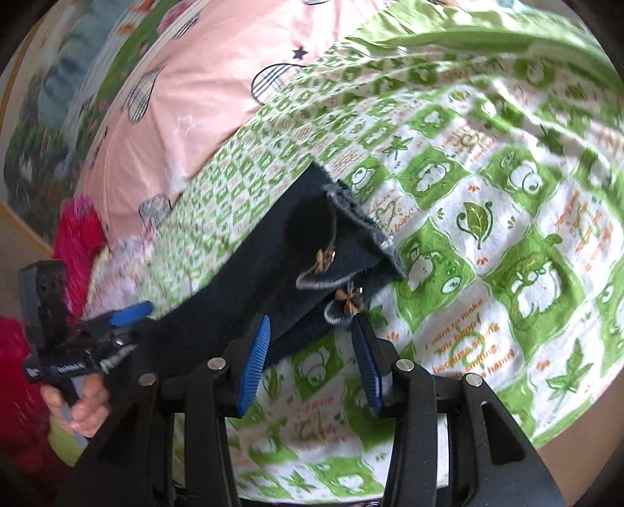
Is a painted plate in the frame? no
Does the surface at (381, 259) appear closer to the camera than the pink quilt at (187, 98) in this picture? yes
